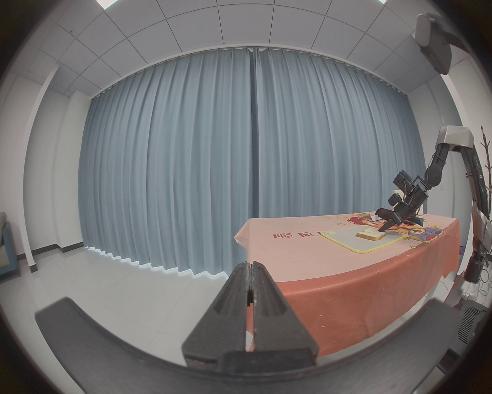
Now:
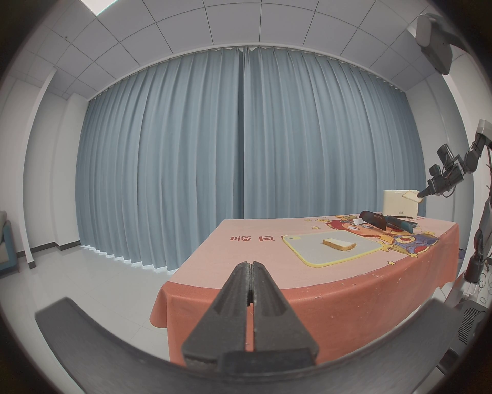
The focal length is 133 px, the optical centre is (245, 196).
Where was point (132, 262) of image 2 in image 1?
[140, 263]
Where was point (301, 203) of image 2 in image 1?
[313, 203]
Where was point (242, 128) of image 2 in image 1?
[256, 128]
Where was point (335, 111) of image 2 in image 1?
[343, 113]
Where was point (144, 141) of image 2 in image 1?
[153, 139]
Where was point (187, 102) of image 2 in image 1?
[198, 101]
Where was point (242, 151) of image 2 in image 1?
[257, 151]
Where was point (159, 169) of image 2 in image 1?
[170, 168]
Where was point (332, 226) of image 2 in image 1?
[354, 222]
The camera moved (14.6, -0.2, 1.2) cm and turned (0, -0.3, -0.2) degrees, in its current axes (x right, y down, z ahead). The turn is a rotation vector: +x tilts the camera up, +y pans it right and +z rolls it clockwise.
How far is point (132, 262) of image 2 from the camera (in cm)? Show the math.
Match in image 1: (140, 263)
Lens distortion: too large to triangulate
Depth ≈ 129.9 cm
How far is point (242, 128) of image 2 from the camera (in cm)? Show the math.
Match in image 1: (256, 128)
Lens distortion: too large to triangulate
Depth ≈ 120.5 cm
